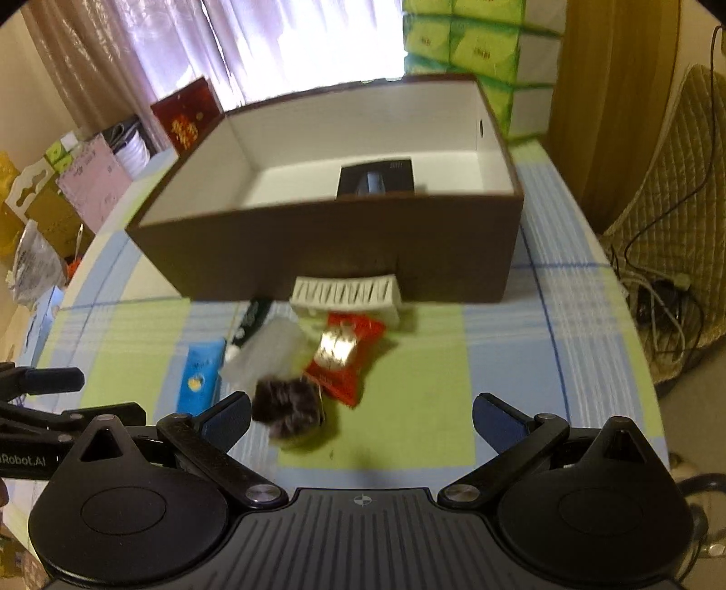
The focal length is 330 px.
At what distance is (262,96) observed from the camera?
123.0 cm

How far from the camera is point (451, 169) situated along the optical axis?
38.6cm

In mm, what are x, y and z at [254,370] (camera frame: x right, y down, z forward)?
(-83, 43, 252)

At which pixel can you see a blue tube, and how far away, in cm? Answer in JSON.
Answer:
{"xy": [197, 379], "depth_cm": 28.3}

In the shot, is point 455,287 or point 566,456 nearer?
point 566,456

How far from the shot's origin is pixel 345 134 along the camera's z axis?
406mm

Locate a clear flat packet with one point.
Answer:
(268, 351)

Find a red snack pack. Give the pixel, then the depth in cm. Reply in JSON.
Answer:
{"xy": [344, 358], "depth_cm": 24.8}

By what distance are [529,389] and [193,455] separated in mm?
236

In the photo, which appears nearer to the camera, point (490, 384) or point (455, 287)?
point (490, 384)

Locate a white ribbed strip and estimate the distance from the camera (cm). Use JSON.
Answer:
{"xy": [346, 292], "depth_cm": 26.5}

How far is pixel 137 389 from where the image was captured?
11.91 inches

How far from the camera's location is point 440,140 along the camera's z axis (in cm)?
39.2

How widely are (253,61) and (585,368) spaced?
1547 mm

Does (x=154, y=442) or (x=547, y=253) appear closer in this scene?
(x=154, y=442)

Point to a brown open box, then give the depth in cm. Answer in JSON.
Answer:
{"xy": [344, 245], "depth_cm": 24.3}

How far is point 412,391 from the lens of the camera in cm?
25.3

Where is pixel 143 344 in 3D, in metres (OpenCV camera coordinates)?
(-0.256, 0.035, 0.336)

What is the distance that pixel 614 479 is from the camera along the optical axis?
0.167 ft

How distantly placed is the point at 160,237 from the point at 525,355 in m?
0.329

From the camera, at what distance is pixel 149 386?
301mm

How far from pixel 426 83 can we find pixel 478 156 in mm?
114

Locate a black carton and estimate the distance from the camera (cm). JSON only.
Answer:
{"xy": [376, 177], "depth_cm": 33.0}
